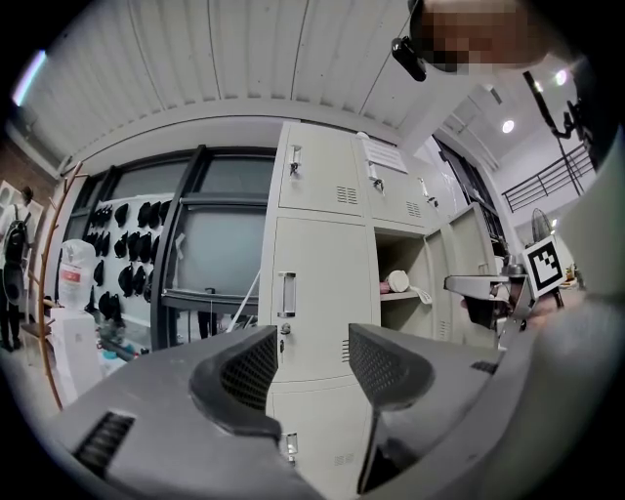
So how far away from us is the closed pale-grey steel locker door at pixel (321,273) in this picture? Roughly is fine.
Answer: It's 14 inches away.
Quick one: depth of pixel (240,252)? Roughly is fine.
Answer: It's roughly 42 inches from the lens.
Which one is closer to the lens, pixel (291,322) or pixel (369,348), in this image?
Answer: That's pixel (369,348).
Need the camera-distance difference: pixel (301,120) minus pixel (347,357). Roughly is fine.
Answer: About 33 inches further away.
What distance separates pixel (227,138) from the camera? Roughly is fine.
Answer: About 46 inches.
Please compute the straight-line distance between pixel (347,357) and pixel (301,120). Roughly is fine.
Answer: That's roughly 70 inches.
Measure the straight-line distance from pixel (372,319) to the closed pale-grey steel locker door at pixel (321,273). Roughly is fine.
Answer: Close to 7 inches.
What is the direct line distance between pixel (227,138) and pixel (291,322)? Roughly is fine.
Answer: approx 70 inches
